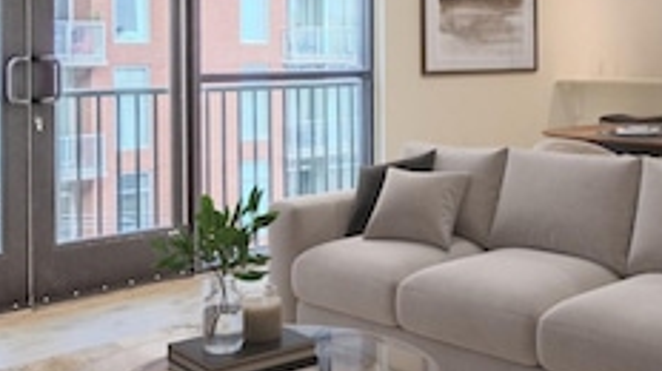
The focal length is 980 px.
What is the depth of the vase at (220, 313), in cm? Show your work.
Opposite edges: (222, 270), (222, 355)
Physical span: about 22.3 cm
Apparent span = 355 - 270 = 85 px
Distance = focal length * physical span / apparent span = 980 * 22.3 / 85 = 257.1 cm
